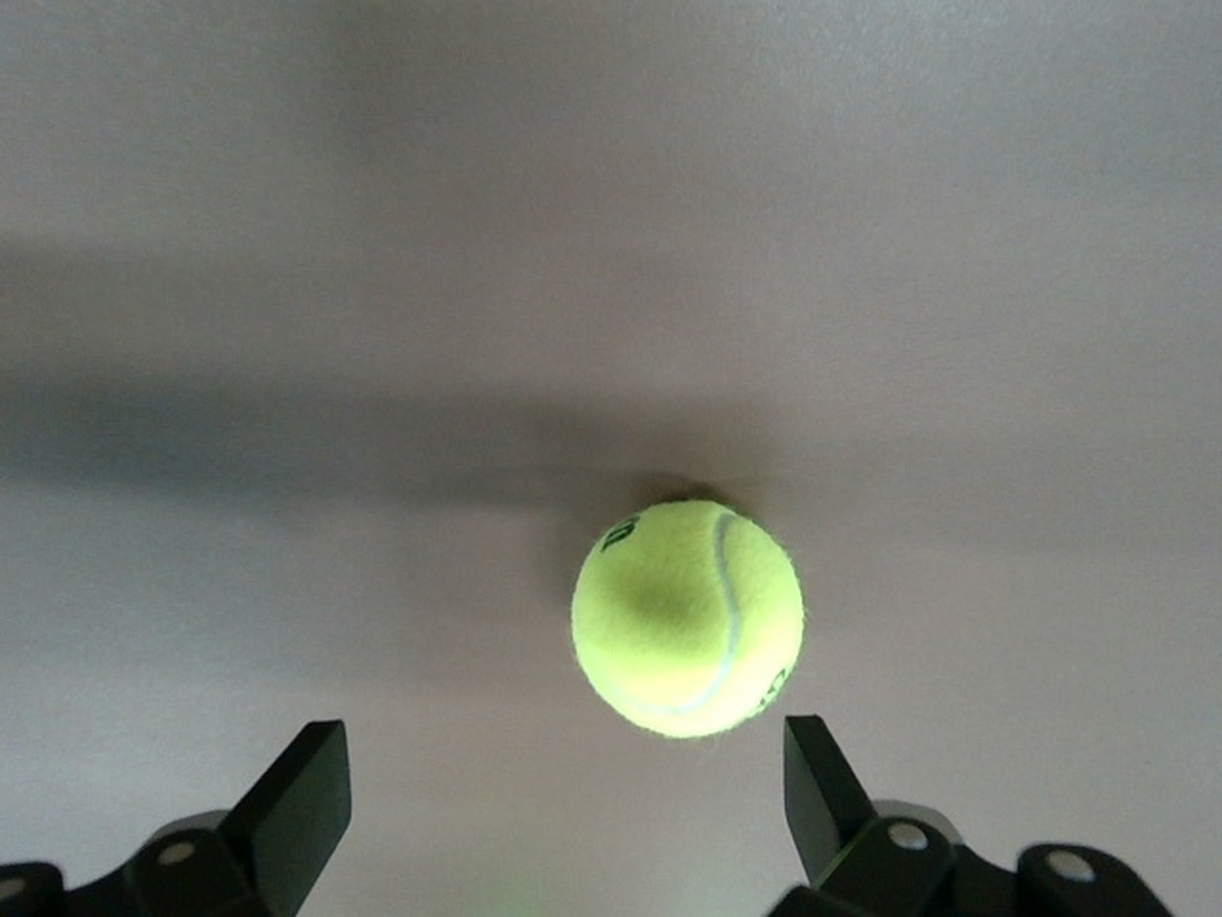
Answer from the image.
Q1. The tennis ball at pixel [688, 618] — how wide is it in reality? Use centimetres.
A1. Around 6.3 centimetres across.

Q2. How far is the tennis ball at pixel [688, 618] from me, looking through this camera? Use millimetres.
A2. Depth: 187 millimetres.

